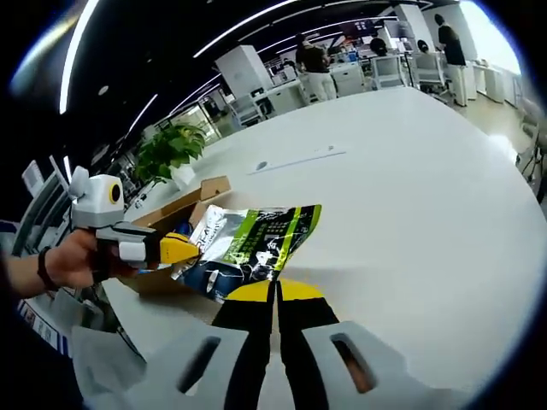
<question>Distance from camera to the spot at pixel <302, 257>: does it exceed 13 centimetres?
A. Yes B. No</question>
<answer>A.</answer>
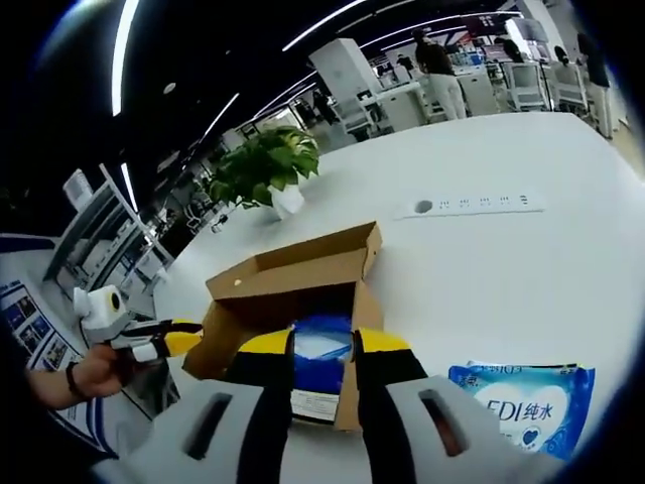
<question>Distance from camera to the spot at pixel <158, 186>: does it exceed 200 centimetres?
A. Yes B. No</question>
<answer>A.</answer>
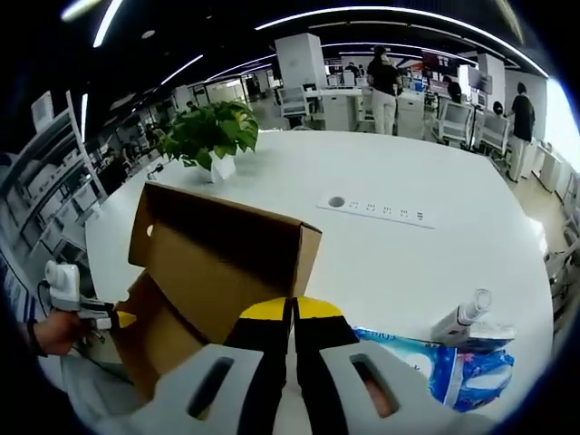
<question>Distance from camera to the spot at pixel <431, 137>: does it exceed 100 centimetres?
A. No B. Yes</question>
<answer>B.</answer>
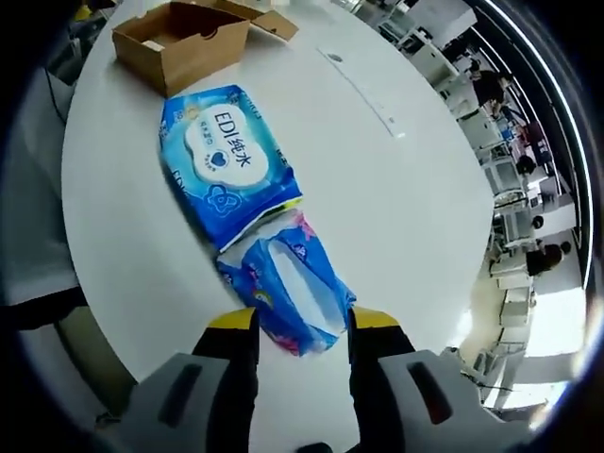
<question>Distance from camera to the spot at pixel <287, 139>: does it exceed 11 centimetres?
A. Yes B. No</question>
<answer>A.</answer>
